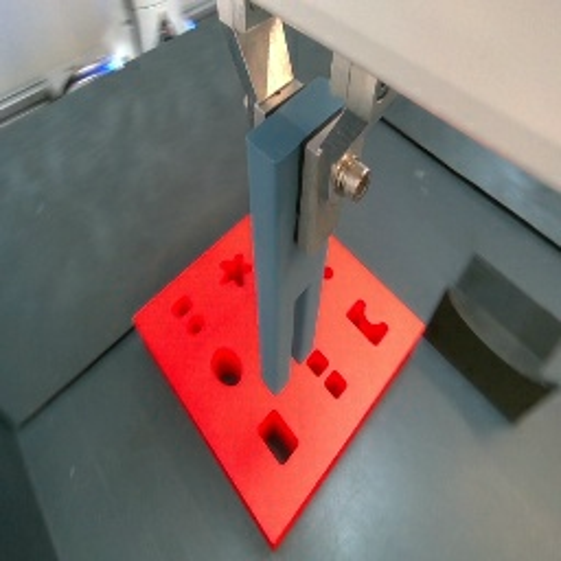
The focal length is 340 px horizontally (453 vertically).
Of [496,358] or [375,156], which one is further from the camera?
[375,156]

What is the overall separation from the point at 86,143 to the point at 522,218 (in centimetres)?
58.8

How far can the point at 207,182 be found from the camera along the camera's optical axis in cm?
46.0

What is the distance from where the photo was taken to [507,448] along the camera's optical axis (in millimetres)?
360

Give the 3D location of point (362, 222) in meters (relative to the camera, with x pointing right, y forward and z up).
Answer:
(0.131, 0.508, 0.067)

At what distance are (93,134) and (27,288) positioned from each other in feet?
0.470

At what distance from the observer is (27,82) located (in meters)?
0.689

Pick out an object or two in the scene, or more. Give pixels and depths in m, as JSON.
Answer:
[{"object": "long blue-grey bar", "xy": [279, 255], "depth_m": 0.145}, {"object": "large red block", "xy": [329, 430], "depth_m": 0.322}]

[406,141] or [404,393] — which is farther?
[406,141]

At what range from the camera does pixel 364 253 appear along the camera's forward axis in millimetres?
481

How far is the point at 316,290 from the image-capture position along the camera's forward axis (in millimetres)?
196

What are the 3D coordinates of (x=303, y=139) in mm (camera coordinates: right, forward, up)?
(10, 114, 36)

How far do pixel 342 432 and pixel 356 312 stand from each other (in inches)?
4.51

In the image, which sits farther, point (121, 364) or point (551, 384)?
point (121, 364)

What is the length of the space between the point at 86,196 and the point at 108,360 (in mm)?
147

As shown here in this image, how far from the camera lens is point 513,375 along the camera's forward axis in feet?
1.128

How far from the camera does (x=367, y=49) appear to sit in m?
0.077

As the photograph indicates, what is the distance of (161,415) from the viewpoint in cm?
38.1
